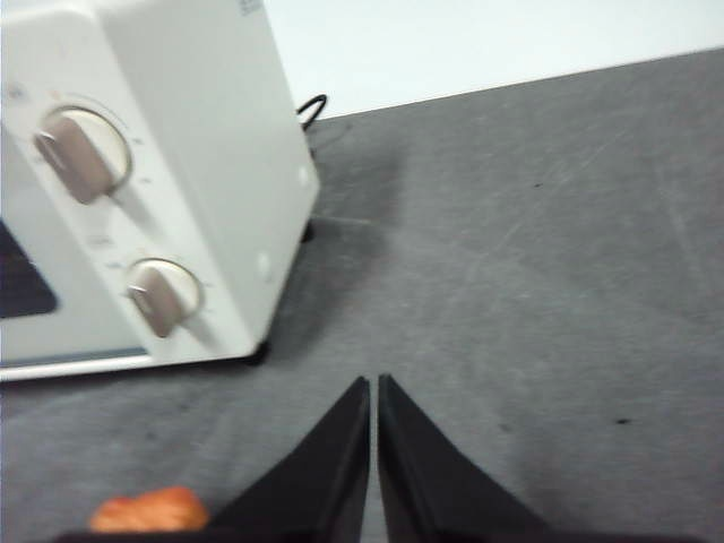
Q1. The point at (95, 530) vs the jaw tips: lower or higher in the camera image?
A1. In the camera image, the point at (95, 530) appears lower than the jaw tips.

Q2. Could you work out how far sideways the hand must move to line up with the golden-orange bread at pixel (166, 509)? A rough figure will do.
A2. Estimate: 0.08 metres to the left.

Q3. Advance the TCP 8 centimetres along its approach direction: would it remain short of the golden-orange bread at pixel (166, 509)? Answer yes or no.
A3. No.

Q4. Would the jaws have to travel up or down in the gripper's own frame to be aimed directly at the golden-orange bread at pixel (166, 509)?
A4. You'd move down.

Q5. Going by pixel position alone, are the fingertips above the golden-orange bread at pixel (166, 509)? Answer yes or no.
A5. Yes.

